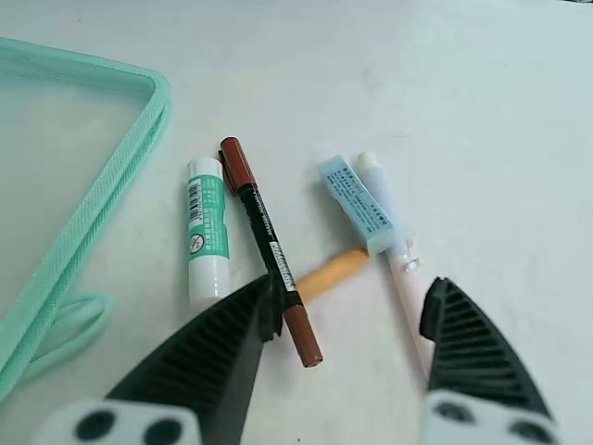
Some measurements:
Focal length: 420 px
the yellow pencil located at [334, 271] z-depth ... 7.7 inches
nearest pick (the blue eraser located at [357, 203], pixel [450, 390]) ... pixel [450, 390]
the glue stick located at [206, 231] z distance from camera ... 7.7 inches
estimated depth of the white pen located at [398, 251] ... 7.7 inches
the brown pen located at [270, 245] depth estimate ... 7.6 inches
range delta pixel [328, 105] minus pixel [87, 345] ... 2.5 inches
